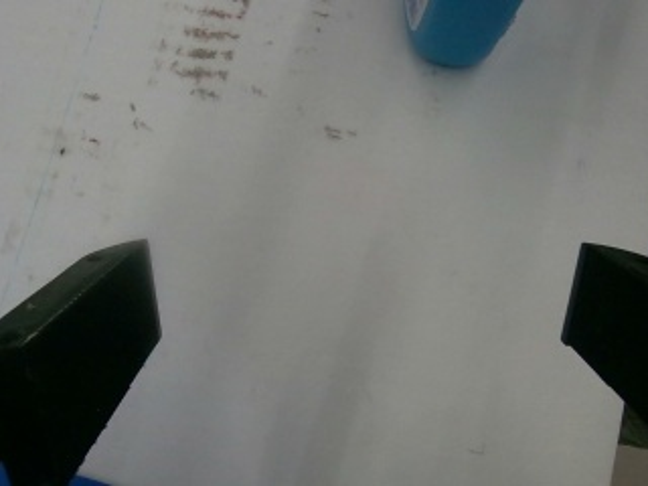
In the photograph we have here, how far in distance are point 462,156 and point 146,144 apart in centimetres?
15.9

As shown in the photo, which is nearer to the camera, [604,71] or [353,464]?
[353,464]

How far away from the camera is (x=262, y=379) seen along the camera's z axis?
8.08 inches

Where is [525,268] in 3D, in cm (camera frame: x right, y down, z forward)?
(9.7, 1.2, 21.3)

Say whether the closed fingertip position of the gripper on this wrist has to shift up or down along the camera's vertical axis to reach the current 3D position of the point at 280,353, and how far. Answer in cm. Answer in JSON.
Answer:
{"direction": "down", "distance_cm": 4.4}

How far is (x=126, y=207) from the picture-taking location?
0.216 m

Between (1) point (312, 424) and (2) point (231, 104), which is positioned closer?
(1) point (312, 424)

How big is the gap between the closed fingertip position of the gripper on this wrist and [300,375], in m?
0.108

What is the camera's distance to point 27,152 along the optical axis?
220mm

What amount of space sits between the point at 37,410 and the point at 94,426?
0.015 m

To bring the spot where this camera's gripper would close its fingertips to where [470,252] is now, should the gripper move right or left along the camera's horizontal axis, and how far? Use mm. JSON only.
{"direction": "right", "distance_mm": 63}

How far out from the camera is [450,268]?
213 mm

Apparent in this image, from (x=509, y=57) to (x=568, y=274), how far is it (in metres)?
0.114

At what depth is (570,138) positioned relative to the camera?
0.222 meters

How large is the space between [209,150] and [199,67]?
4.5cm

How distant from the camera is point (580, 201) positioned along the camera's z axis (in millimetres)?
218

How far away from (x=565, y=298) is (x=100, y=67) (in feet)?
0.856

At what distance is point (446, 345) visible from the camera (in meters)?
0.208

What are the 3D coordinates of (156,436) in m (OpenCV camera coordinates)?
(-0.078, 0.090, 0.201)

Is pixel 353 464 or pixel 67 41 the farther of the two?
pixel 67 41

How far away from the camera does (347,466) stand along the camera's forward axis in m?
0.200

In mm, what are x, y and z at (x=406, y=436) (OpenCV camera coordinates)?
(38, 89, 202)

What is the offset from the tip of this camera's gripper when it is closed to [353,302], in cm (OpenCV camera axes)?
(0.6, 2.1, 9.6)

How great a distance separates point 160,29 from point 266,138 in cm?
8.3

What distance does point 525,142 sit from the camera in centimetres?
22.1
